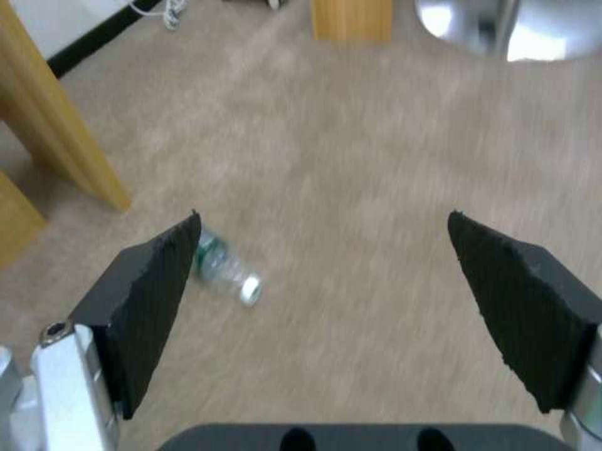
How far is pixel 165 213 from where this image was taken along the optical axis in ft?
2.19

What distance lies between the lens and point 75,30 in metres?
1.12

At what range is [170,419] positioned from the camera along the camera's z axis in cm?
43.9

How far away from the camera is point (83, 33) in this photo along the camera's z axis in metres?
1.14

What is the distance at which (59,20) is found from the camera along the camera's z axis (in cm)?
108.1

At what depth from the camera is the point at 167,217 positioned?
0.66 metres

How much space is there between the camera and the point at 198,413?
0.44 m

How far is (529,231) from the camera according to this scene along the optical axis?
0.52 meters
